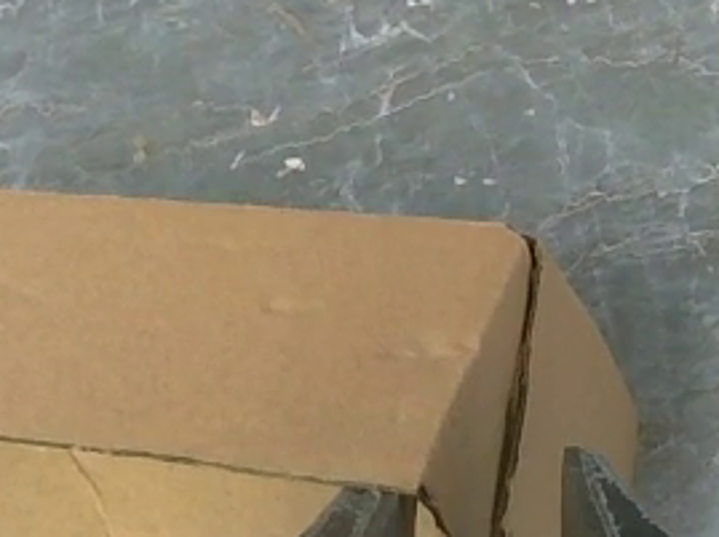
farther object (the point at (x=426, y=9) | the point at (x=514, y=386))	the point at (x=426, y=9)
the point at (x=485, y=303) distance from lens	16 centimetres
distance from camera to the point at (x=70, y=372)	18 centimetres
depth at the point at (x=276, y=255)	18 centimetres
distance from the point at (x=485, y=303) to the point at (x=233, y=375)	4 centimetres
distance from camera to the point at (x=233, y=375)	17 centimetres
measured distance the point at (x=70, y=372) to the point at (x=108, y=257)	2 centimetres
